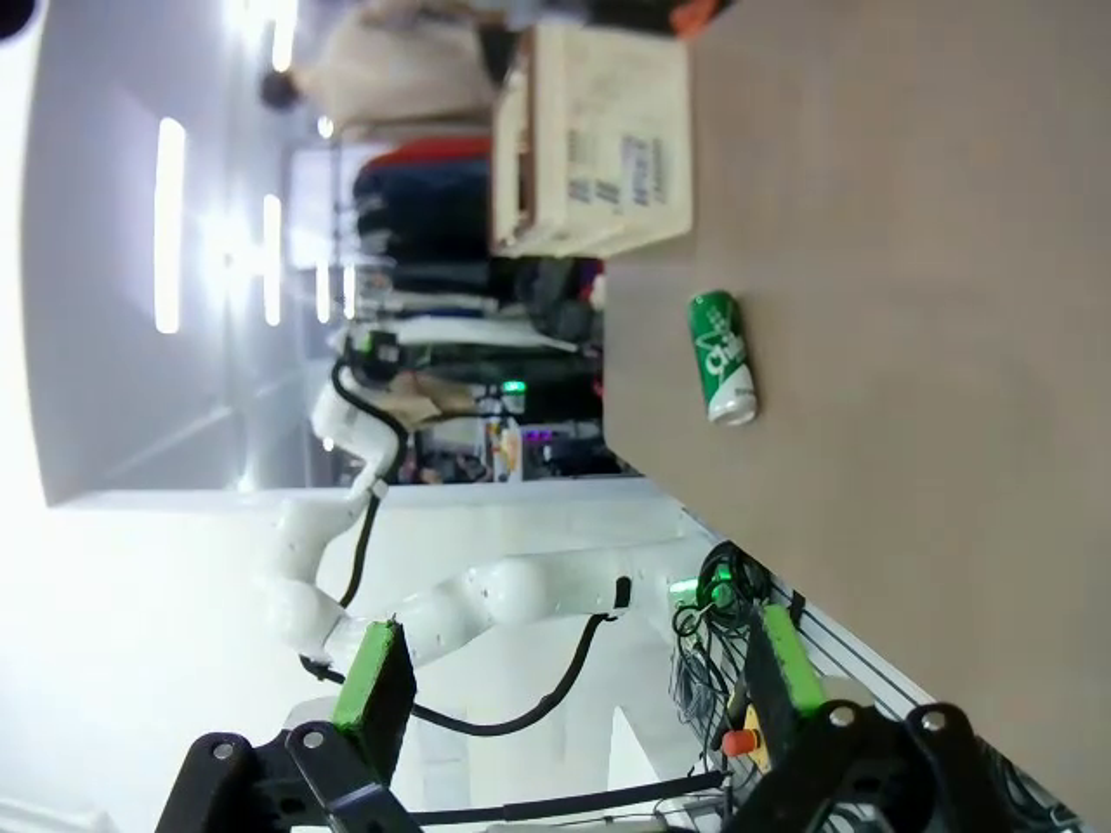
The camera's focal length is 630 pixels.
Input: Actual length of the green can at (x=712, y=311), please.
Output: Estimated 14.3 cm.
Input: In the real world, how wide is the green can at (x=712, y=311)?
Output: Just about 5.0 cm.
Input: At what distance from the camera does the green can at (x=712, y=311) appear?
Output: Its depth is about 63.8 cm.
